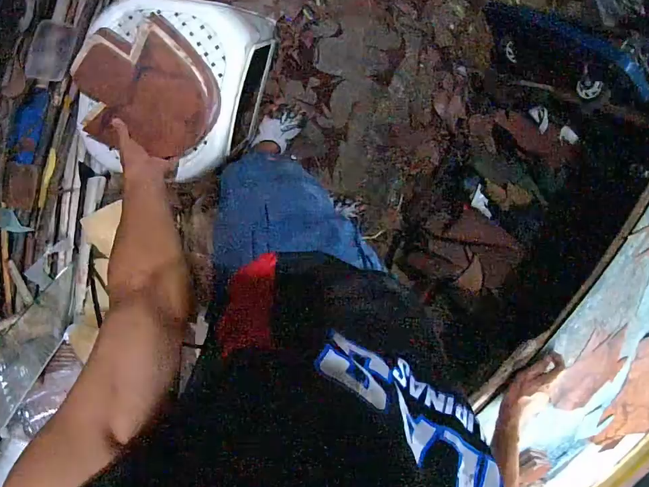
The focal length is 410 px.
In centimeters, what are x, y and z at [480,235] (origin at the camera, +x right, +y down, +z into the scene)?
(42.4, -3.3, 105.8)

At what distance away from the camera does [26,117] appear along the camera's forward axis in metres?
0.93

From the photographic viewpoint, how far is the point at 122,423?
0.19 meters

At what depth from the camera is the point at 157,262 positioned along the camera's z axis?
1.221 ft

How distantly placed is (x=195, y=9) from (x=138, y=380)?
0.59 m

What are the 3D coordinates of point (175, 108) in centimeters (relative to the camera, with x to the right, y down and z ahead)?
(-21.7, -21.5, 58.9)

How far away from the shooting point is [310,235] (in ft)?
1.80

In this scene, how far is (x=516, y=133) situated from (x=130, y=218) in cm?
107.1

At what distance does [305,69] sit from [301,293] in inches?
37.78

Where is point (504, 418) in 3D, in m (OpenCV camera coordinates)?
(0.300, 0.251, 0.564)

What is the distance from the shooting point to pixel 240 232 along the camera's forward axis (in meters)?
0.60

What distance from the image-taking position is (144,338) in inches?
10.13

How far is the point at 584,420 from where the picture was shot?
82.3cm

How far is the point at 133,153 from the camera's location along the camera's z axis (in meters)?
0.53

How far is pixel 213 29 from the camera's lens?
58.4 centimetres
